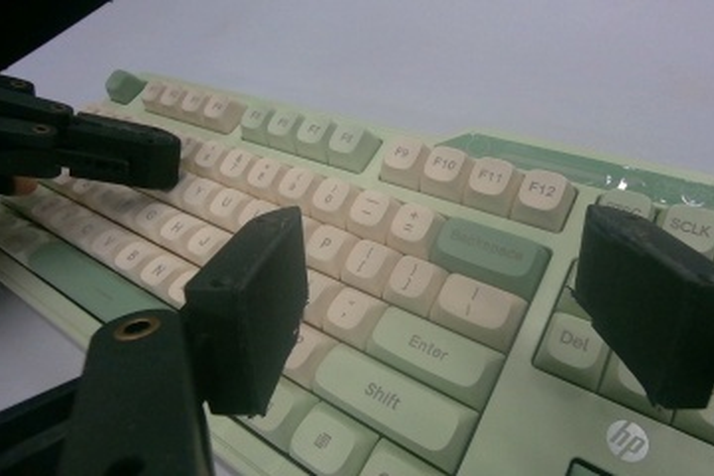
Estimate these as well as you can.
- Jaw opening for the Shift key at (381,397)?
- 16 mm
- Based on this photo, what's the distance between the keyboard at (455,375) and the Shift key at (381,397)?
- 22 mm
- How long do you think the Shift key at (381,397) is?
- 48 mm
